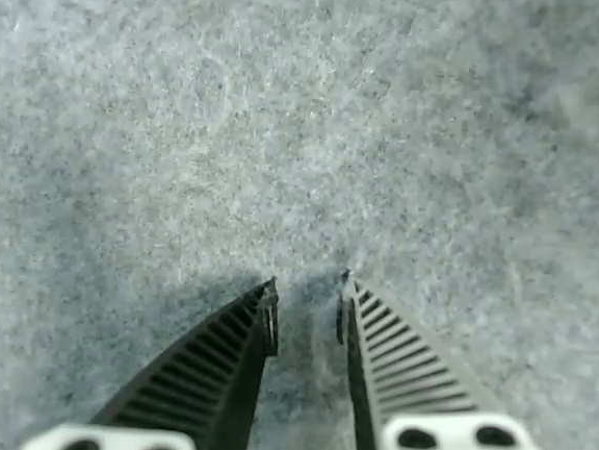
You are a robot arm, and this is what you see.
Need to know how much deeper the spot at (58, 382) is than the spot at (471, 396).
64 mm
Please identify which of the spot at (422, 361) and the spot at (561, 290) is nearest the camera.
The spot at (422, 361)
Where along the depth axis is the spot at (579, 366), counting from the camera?
108 mm
Could you estimate how far the spot at (293, 278) is from the camera?
125 mm
How far apart are the spot at (422, 361) and the spot at (58, 382) in real space, point to point?
113 mm
Looking at this photo, what's the depth of the spot at (79, 305)?
141 mm
